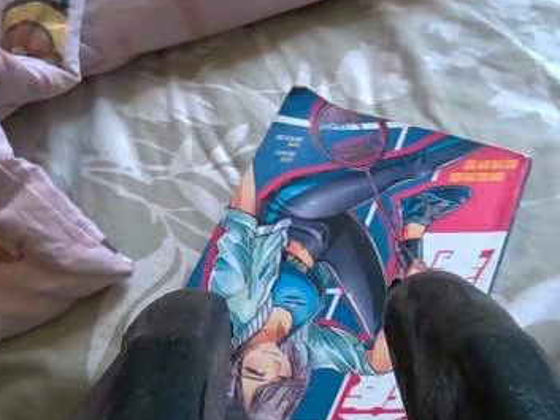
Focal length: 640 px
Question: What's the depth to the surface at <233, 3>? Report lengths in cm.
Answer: 41.3

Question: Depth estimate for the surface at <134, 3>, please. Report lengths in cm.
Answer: 40.1

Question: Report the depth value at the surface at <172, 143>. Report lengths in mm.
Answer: 392

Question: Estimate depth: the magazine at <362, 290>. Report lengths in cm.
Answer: 31.7

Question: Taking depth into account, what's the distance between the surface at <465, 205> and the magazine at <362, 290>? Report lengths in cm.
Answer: 7.4

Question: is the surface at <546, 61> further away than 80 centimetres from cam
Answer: No.

